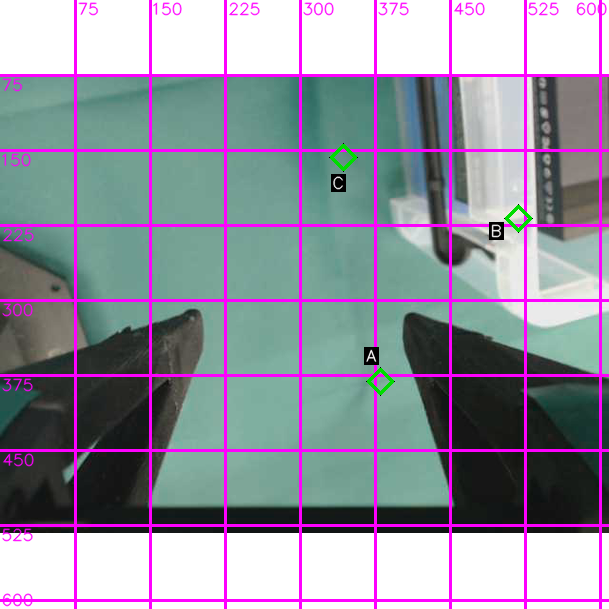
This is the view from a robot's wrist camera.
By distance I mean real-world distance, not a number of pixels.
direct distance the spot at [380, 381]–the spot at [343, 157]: 17.6 centimeters
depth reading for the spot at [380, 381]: 47.4 centimeters
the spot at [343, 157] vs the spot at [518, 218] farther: The spot at [343, 157]
